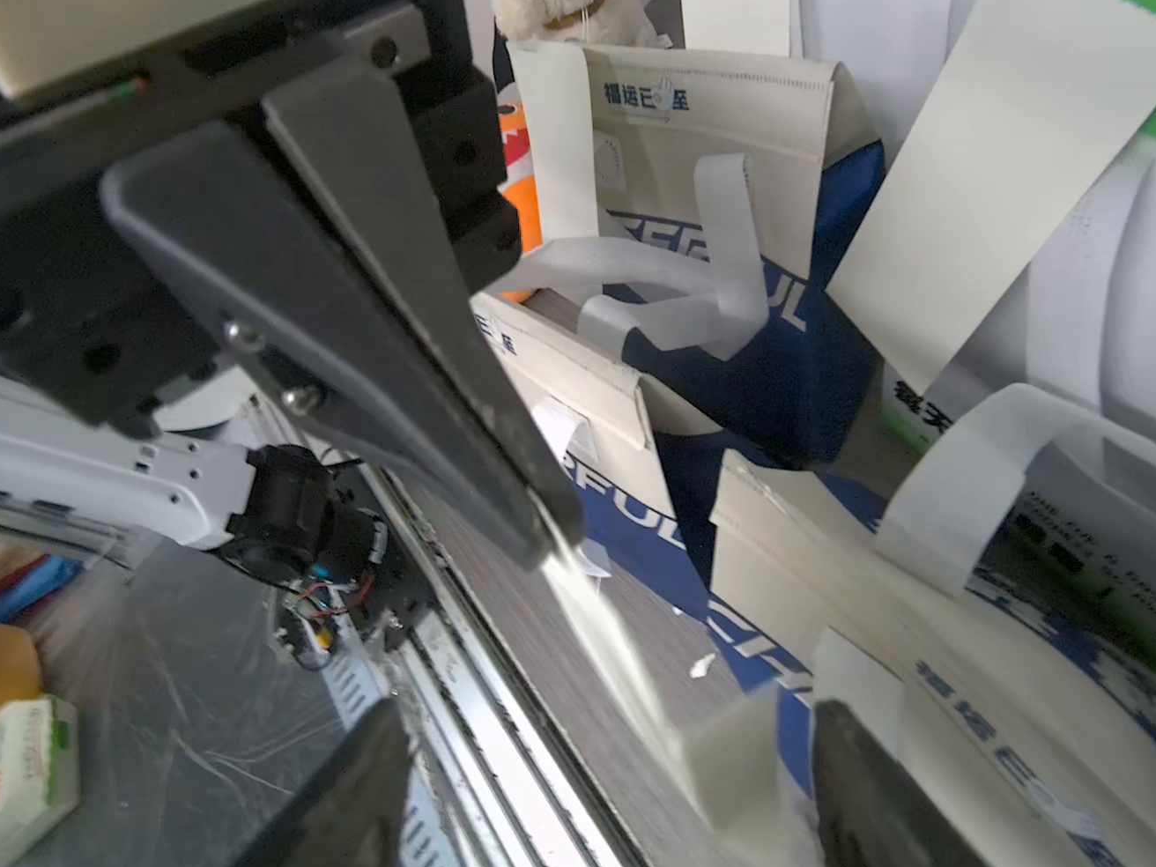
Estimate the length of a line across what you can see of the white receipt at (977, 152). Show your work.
Physical span ≈ 6.5 cm
Edge pixels: (923, 110), (1062, 217)
Span in pixels = sqrt((1062 - 923)^2 + (217 - 110)^2) = 175 px
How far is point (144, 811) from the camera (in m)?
0.523
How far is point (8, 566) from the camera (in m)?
0.729
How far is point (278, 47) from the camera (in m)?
0.107
